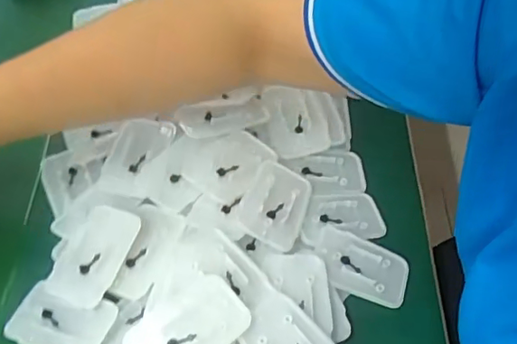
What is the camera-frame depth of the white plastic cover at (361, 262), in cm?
38.0
